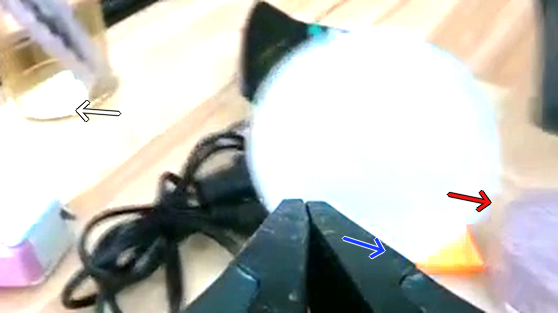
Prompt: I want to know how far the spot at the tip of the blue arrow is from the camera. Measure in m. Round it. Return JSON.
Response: {"result_m": 0.08}

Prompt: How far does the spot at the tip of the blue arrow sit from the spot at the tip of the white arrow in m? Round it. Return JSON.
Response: {"result_m": 0.30}

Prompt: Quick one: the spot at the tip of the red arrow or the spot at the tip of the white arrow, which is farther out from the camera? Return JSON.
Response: {"result": "spot at the tip of the white arrow"}

